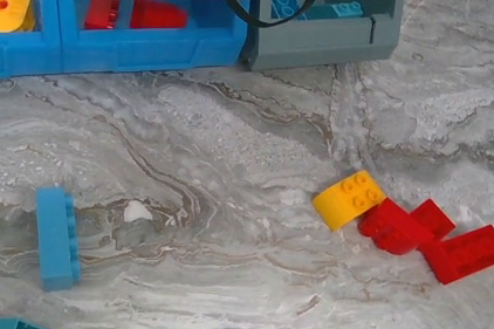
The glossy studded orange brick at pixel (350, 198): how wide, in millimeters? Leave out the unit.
31
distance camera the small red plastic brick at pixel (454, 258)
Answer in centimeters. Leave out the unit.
36.8
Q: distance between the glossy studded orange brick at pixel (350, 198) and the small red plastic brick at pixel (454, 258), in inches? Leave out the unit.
3.8
